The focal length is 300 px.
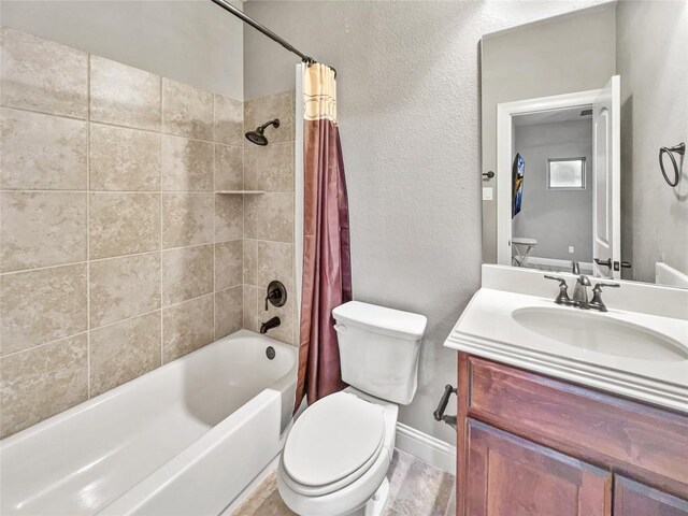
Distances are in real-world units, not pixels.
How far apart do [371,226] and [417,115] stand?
0.56m

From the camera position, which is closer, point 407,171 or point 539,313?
point 539,313

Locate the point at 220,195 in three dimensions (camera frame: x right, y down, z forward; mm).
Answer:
(-771, -394, 1909)

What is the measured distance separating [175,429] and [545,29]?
242 cm

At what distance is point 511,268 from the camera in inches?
50.1

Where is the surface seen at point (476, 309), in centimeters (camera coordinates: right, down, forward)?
(47, 18, 107)

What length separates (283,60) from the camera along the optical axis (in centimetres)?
183

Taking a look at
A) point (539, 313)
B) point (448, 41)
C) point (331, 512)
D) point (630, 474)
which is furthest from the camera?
point (448, 41)

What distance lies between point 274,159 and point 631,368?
184cm

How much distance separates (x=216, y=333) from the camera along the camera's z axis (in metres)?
1.95

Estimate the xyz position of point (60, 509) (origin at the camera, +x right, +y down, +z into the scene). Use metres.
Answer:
(-1.07, 0.95, 1.15)

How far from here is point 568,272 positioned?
47.1 inches

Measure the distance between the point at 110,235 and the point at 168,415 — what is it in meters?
0.96

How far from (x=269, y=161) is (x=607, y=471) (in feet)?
6.45

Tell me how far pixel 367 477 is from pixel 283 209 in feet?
4.65

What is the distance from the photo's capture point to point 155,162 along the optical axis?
1565mm

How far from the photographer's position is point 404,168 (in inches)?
57.4

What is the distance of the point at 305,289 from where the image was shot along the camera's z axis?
154cm

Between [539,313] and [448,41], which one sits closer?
[539,313]

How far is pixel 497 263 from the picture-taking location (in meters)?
1.30

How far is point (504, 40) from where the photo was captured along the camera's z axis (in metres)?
1.23

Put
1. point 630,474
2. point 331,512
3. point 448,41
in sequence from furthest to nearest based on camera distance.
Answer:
point 448,41
point 331,512
point 630,474
